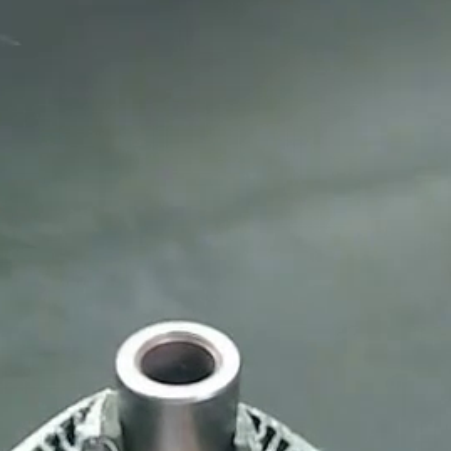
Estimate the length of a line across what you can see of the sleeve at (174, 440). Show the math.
Physical size ≈ 1.8 cm
Opposite edges: (123, 440), (235, 440)
Apparent size = 235 − 123 = 112 px
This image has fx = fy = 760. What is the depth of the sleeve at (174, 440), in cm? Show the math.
Distance from the camera = focal length × physical size ÷ apparent size = 760 × 1.8 ÷ 112 = 12.2 cm
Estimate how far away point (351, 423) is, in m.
0.342
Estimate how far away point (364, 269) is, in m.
0.377
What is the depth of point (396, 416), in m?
0.345
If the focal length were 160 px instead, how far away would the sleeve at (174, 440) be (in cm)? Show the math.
Distance from the camera = focal length × physical size ÷ apparent size = 160 × 1.8 ÷ 112 = 2.6 cm
